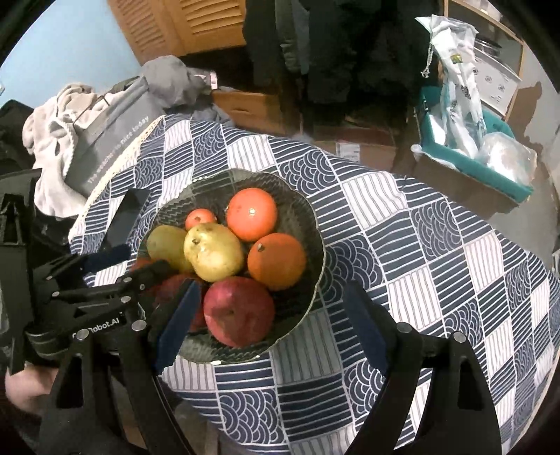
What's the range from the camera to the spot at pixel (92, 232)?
Approximately 347 mm.
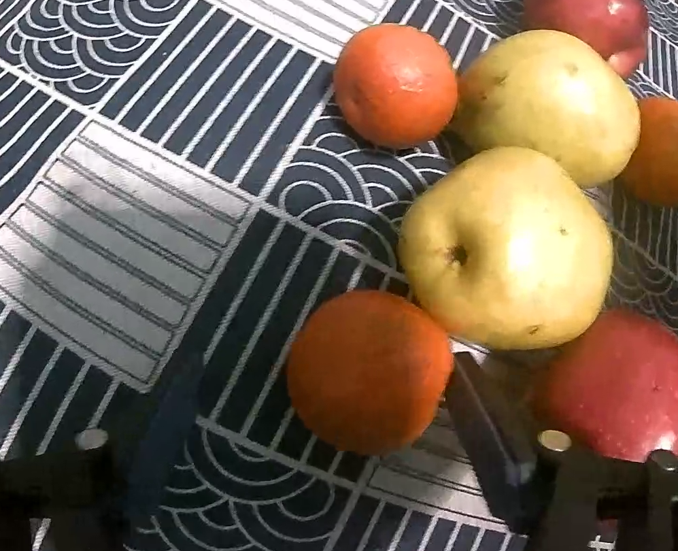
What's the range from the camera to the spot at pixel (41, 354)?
Approximately 103 mm.
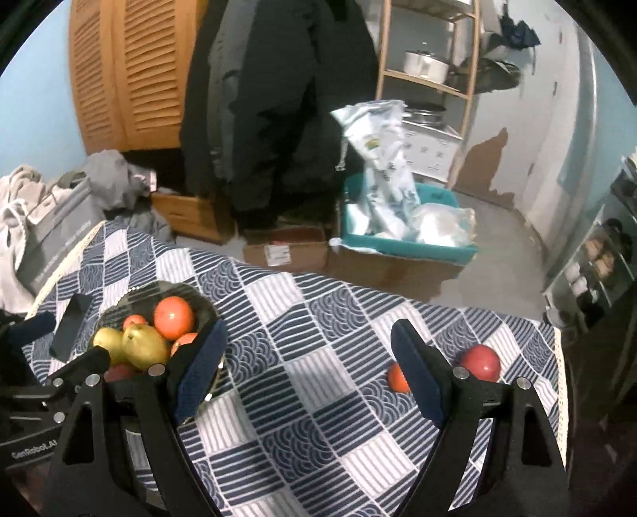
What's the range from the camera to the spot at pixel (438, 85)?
Approximately 528 mm.
